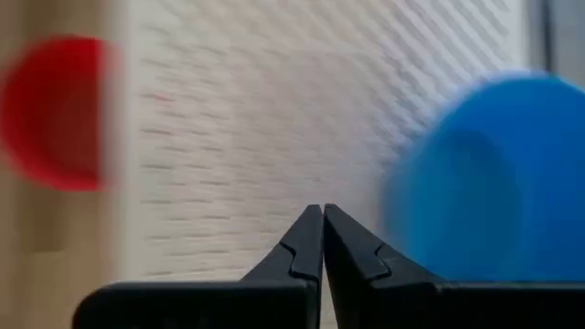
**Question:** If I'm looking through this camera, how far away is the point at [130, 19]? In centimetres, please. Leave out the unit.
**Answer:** 13.9

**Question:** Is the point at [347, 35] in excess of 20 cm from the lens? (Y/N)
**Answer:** N

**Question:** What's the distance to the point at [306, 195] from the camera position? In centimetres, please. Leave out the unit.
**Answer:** 14.9

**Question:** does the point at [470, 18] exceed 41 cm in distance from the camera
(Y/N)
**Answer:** N

